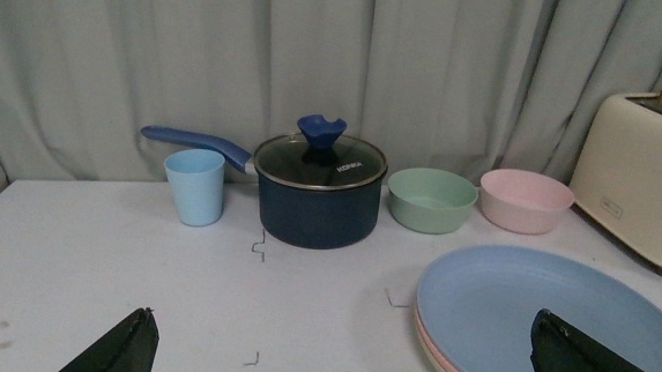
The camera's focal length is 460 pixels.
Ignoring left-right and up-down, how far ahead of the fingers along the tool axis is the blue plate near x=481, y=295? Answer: around 296 mm
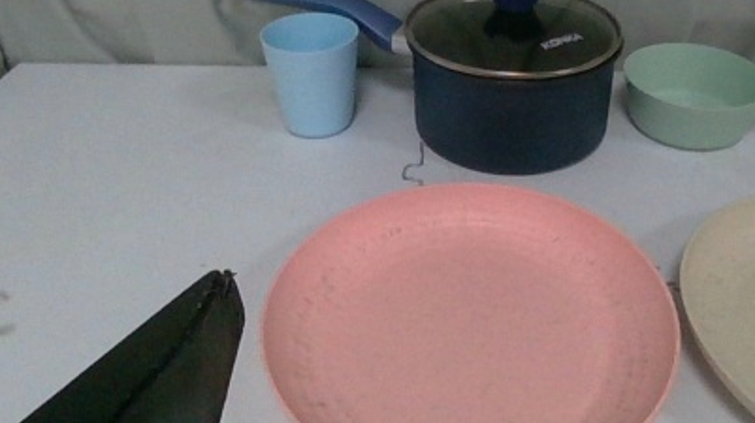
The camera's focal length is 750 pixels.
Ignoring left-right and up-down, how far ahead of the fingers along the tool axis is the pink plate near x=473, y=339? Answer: around 233 mm
